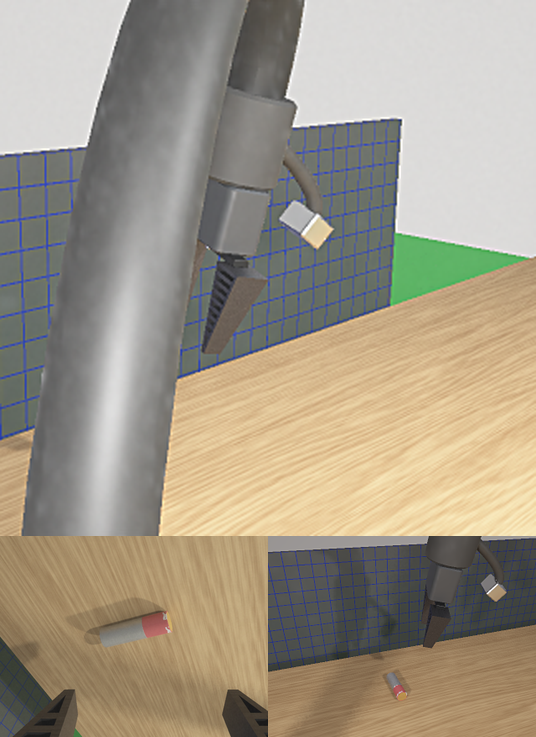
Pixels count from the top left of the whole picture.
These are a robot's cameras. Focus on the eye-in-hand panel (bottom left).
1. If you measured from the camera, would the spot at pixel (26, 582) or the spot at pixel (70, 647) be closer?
That's the spot at pixel (26, 582).
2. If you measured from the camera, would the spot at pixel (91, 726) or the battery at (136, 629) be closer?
That's the battery at (136, 629).
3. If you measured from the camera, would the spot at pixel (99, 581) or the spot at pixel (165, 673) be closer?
That's the spot at pixel (99, 581).
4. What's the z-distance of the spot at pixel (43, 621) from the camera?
Maybe 27.1 centimeters.
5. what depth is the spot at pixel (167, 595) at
Approximately 23.6 centimeters.
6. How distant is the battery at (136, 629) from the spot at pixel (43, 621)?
Roughly 10.5 centimeters.
